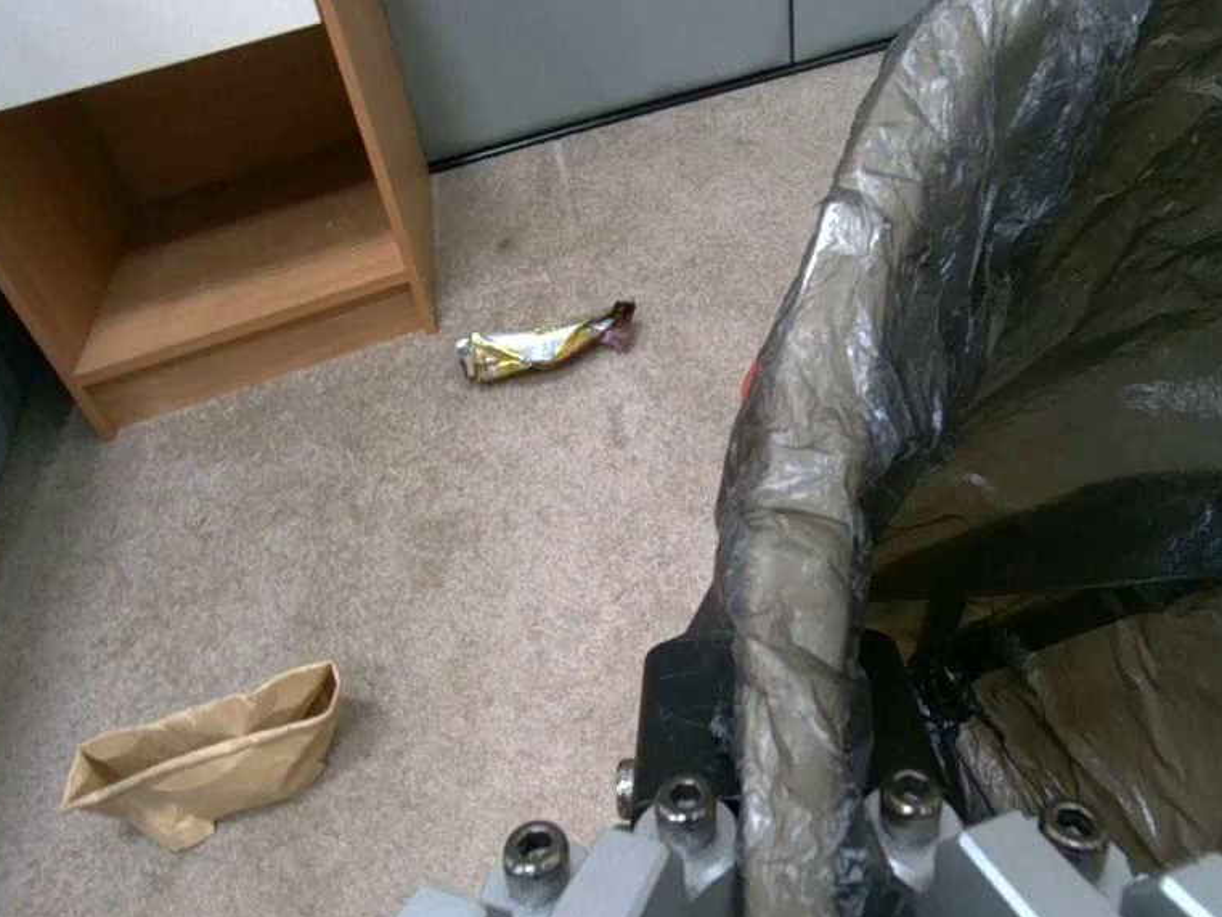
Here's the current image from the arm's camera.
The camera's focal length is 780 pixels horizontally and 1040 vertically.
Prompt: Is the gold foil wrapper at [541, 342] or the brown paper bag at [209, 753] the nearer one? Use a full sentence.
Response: Looking at the gold foil wrapper at [541, 342] and the brown paper bag at [209, 753], what sits nearer the lens is the brown paper bag.

